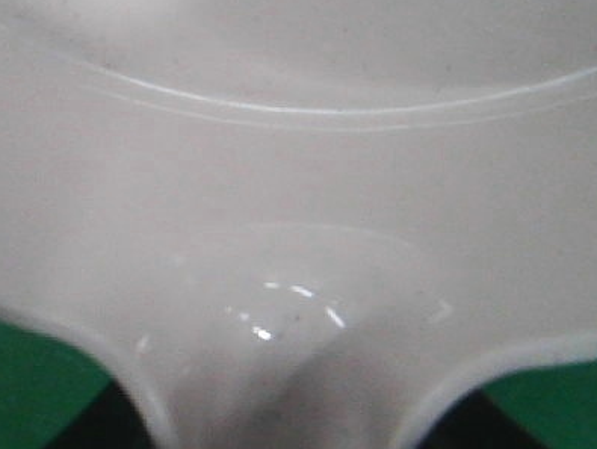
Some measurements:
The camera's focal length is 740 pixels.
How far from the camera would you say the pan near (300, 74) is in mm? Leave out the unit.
133
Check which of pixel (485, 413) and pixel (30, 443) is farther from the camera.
pixel (30, 443)
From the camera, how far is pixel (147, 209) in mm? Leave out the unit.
111
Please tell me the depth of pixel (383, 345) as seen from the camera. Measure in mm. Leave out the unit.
92
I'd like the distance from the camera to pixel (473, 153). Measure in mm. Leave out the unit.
116
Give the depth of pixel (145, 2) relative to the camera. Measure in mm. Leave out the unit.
120
